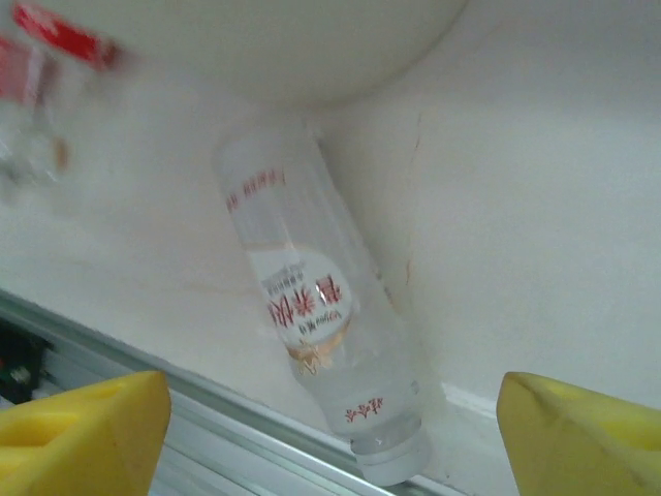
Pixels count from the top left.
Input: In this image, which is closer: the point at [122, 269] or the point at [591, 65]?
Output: point at [591, 65]
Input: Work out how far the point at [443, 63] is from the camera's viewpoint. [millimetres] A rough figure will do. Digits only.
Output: 228
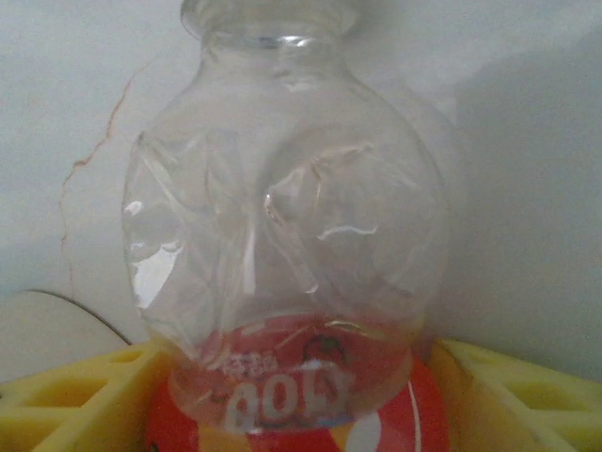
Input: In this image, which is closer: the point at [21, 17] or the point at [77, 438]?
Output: point at [77, 438]
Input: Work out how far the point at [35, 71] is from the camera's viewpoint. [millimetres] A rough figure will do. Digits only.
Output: 142
